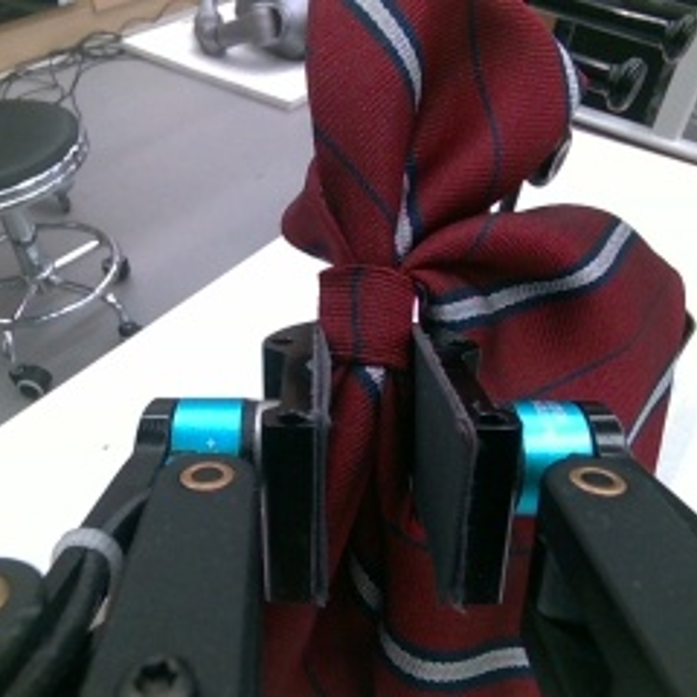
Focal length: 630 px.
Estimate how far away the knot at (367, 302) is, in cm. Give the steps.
True size ≈ 1.5 cm
Opposite edges: (367, 268), (367, 364)
Size in the image = 364 - 268 = 96 px
Distance from the camera = focal length * true size / size in the image = 630 * 1.5 / 96 = 9.8 cm
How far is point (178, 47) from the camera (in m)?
2.308
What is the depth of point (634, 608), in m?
0.052
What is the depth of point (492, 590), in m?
0.080
